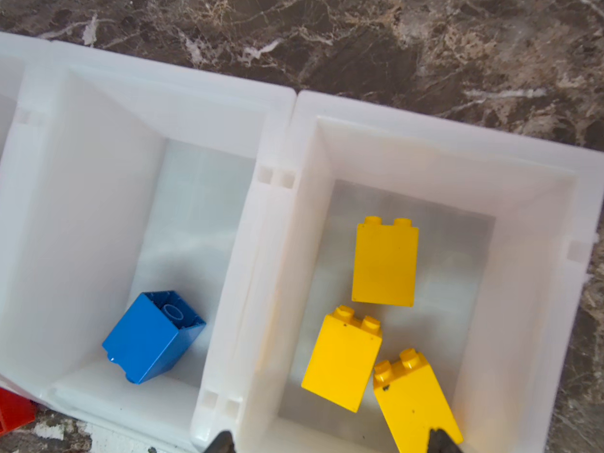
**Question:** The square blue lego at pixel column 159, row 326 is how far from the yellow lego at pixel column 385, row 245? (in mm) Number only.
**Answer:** 132

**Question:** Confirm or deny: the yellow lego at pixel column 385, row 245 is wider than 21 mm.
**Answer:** yes

